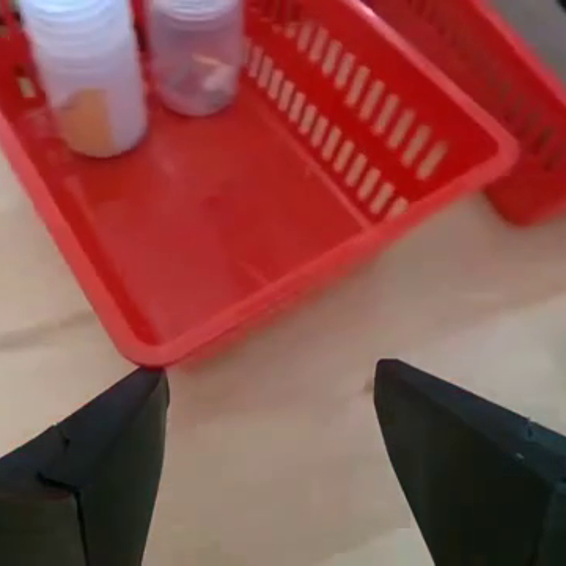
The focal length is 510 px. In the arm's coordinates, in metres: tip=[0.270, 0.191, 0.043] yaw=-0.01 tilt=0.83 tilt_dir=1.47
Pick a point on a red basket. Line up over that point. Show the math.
Red basket: pixel (261, 195)
Going straight down, the gripper lands at: (241, 428)
Gap right in the image ~ 0.008 m
Gap up in the image ~ 0.085 m
Image right, in the arm's axes = (cos(yaw), sin(yaw)) = (cos(-0.01), sin(-0.01)) = (1.000, -0.010)
Image up, in the arm's axes = (-sin(yaw), cos(yaw)) = (0.010, 1.000)
Move = gap right * image right + gap up * image up = 0.008 * (1.000, -0.010) + 0.085 * (0.010, 1.000) = (0.009, 0.085) m
New position = tip + move = (0.270, 0.191) + (0.009, 0.085) = (0.279, 0.276) m
Length of the move = sqrt(0.009**2 + 0.085**2) = 0.085 m
Lined up already (within 0.02 m)? 0.085 >= 0.02, so no
